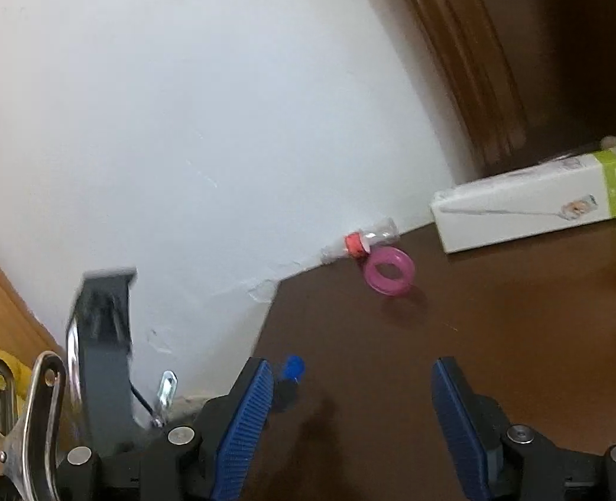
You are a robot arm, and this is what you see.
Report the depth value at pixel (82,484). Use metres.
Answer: 0.055 metres.
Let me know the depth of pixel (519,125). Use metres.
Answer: 0.302 metres.
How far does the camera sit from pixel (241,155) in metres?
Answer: 0.411 metres.
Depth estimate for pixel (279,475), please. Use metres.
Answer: 0.223 metres.
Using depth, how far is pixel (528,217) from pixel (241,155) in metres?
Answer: 0.314 metres.
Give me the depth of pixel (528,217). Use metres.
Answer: 0.276 metres.
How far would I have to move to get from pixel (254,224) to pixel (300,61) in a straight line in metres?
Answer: 0.205 metres.
